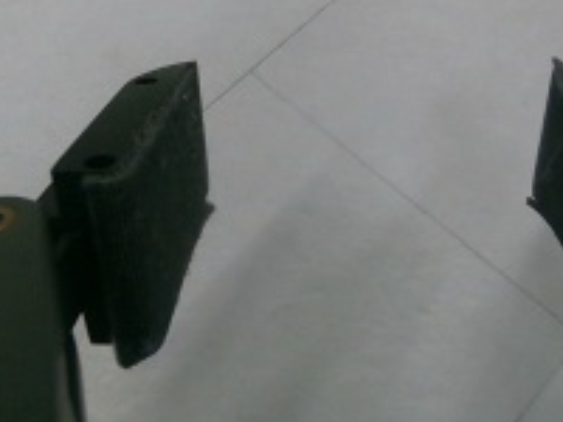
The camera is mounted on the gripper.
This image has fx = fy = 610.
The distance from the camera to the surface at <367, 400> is 115 millimetres.
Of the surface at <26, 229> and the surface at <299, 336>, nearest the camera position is the surface at <26, 229>.
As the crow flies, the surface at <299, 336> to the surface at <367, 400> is 18 millimetres.
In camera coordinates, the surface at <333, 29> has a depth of 149 millimetres.
